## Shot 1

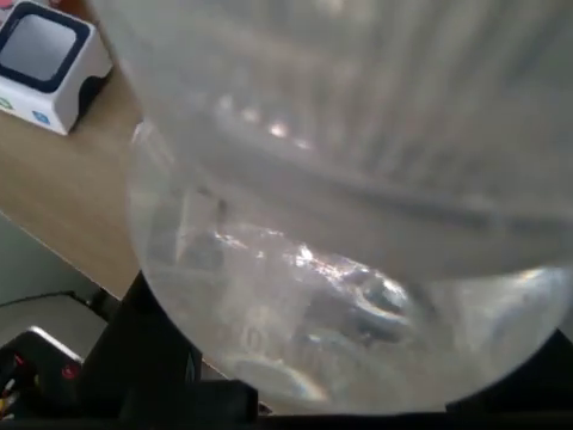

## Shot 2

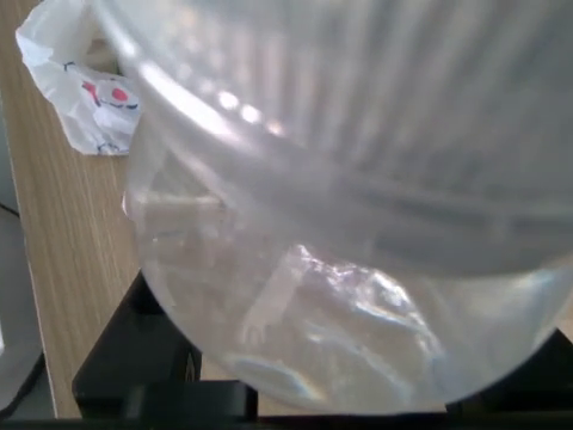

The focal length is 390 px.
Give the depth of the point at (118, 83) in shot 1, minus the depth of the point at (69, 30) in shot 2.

12.3 centimetres

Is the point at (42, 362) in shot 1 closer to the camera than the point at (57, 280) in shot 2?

Nope

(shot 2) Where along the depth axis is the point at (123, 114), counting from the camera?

Around 34.3 centimetres

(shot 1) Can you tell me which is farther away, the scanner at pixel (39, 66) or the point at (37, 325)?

The point at (37, 325)

